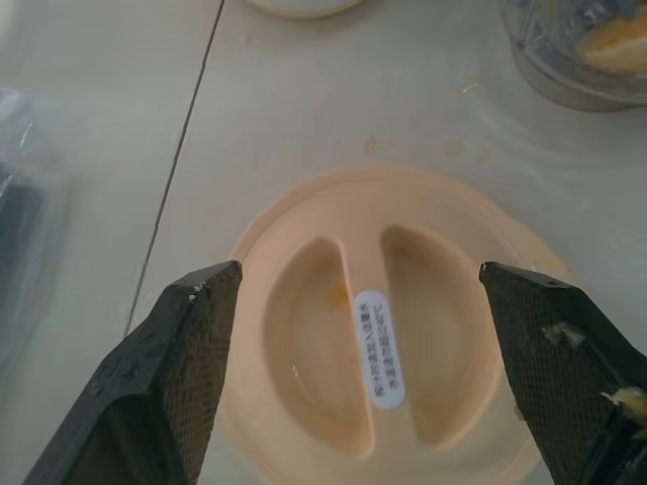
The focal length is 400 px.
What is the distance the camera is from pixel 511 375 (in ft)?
0.282

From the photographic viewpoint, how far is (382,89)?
184 millimetres

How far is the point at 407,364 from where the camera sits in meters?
0.147

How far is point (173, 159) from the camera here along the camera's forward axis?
0.194 meters

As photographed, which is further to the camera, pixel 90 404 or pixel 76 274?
pixel 76 274

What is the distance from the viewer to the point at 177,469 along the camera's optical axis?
6.4 centimetres

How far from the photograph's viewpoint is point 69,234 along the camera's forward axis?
0.634 ft

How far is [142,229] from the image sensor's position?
0.189m

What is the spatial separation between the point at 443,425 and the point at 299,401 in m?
0.050

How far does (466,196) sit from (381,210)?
0.032 meters

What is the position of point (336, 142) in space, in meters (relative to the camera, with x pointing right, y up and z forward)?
(0.007, 0.045, 0.182)

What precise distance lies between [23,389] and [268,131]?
0.164 metres

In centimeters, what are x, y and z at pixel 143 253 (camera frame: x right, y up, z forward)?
(-8.3, -0.5, 18.7)

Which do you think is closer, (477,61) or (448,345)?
(448,345)

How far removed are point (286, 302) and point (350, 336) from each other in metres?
0.027

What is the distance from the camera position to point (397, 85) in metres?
0.183

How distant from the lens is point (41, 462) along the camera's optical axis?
0.052 m

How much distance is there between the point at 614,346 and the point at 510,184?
0.119 metres

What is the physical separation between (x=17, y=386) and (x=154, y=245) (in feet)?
0.296

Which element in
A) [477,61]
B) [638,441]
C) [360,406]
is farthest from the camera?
[477,61]

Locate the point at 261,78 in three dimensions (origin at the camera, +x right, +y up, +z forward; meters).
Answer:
(-0.029, 0.080, 0.195)

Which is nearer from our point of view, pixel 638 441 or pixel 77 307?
pixel 638 441

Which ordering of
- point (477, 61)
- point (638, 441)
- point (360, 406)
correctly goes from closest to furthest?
1. point (638, 441)
2. point (360, 406)
3. point (477, 61)
